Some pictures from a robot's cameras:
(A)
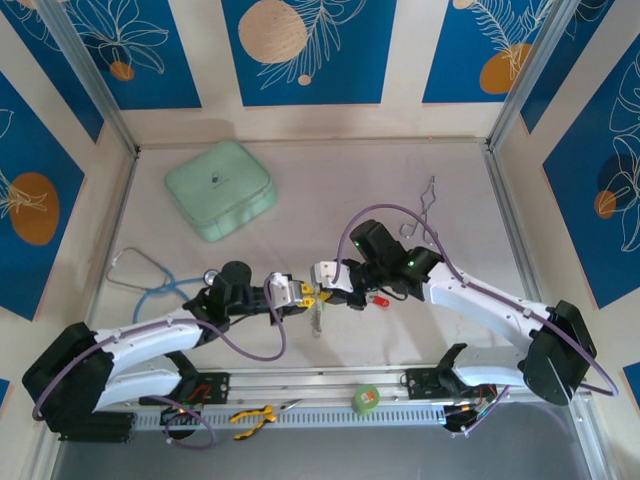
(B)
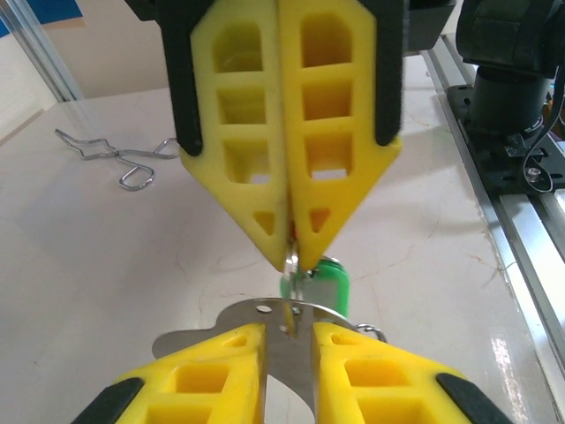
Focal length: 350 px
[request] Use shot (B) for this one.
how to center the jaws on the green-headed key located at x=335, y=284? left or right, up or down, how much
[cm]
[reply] Right by 1.4 centimetres / up by 0.7 centimetres.
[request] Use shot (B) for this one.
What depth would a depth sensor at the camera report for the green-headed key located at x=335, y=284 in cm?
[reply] 10.5 centimetres.
